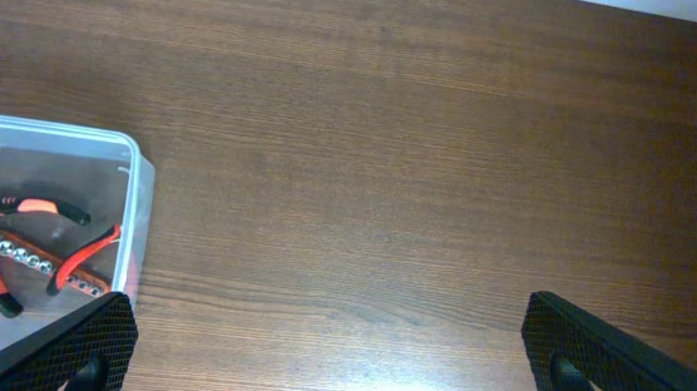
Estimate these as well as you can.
- required lateral move for the container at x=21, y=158: left
- the container forward separation from fingertips along the tool axis: 11.8 inches
